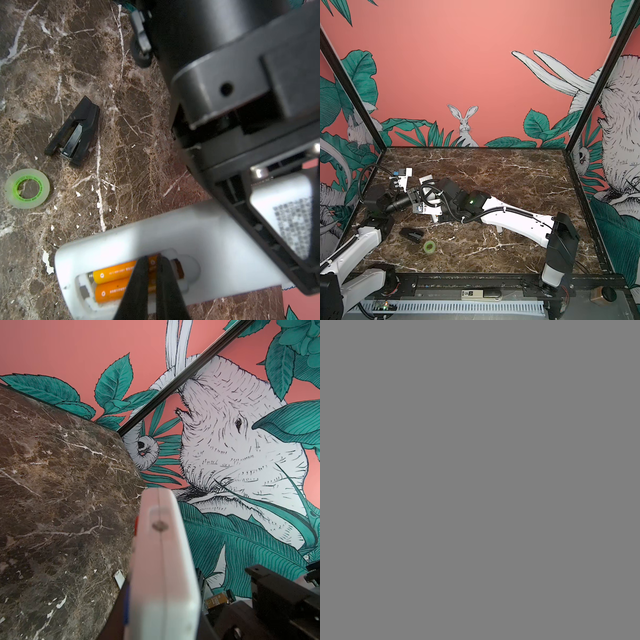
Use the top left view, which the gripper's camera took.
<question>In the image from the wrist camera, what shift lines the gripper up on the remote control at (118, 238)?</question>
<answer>0.7 inches to the left, then 0.3 inches up</answer>
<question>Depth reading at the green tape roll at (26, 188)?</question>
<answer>about 9.7 inches</answer>
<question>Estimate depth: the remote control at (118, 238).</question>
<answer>about 4.0 inches</answer>
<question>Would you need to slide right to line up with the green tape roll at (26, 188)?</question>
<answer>no</answer>
